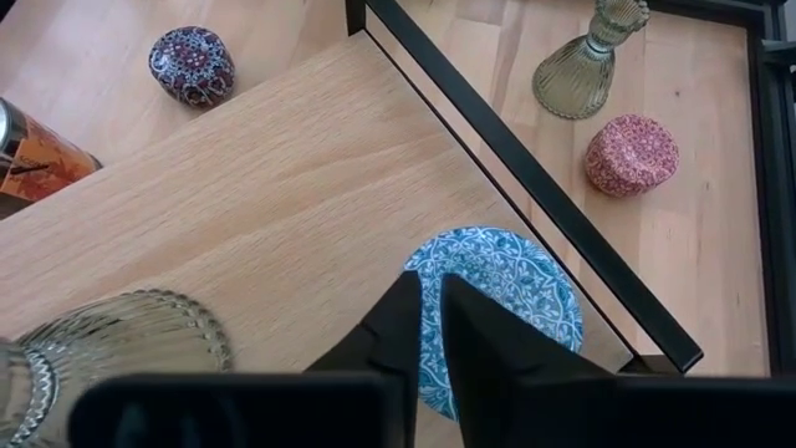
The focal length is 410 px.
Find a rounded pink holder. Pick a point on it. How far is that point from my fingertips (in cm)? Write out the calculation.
Where the fingertips would meet: pixel (435, 293), depth: about 10.9 cm
Rounded pink holder: pixel (632, 157), depth: about 31.3 cm
Forward = object depth - fingertip depth = 31.3 - 10.9 = 20.4 cm
Right of the fingertips: about 17.3 cm
Down from the fingertips: about -7.1 cm
Distance = sqrt(forward^2 + right^2 + down^2) = sqrt(20.4^2 + 17.3^2 + (-7.1)^2) = 27.7 cm
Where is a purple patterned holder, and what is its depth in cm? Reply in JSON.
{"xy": [193, 65], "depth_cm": 33.0}
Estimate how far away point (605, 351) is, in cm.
16.1
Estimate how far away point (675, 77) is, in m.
0.388
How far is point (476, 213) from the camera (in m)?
0.178
